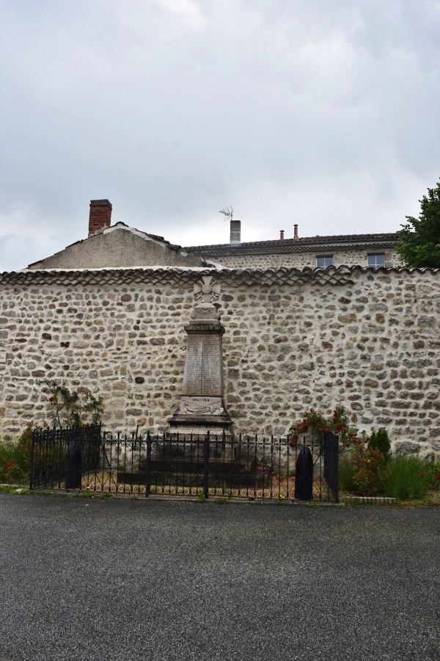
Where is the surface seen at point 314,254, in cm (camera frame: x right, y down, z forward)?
(422, -340, 2162)

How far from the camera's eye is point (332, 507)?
6730mm

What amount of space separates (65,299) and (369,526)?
810 cm

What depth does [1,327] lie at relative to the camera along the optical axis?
11211 mm

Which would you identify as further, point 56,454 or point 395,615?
point 56,454

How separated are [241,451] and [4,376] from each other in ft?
18.7

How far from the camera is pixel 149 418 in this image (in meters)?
10.2

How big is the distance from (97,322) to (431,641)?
905 centimetres

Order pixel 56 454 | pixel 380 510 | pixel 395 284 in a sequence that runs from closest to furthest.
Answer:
pixel 380 510
pixel 56 454
pixel 395 284

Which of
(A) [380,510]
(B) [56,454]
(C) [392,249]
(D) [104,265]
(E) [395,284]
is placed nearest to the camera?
(A) [380,510]

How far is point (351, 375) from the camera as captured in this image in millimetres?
9641

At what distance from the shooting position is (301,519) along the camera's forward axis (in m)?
5.99

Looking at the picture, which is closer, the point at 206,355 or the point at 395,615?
the point at 395,615

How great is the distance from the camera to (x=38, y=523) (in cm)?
569

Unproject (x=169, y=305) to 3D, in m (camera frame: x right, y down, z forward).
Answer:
(-1.10, -0.56, 10.60)

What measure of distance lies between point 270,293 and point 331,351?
176 centimetres

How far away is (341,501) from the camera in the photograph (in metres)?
7.06

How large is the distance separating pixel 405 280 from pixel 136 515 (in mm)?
6905

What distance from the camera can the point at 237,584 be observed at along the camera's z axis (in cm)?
386

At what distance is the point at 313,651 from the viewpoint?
2.88 metres

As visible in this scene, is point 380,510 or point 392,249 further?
point 392,249

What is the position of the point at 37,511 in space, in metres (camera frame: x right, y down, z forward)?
(-2.36, 2.34, 6.26)

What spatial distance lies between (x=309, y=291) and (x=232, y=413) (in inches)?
118
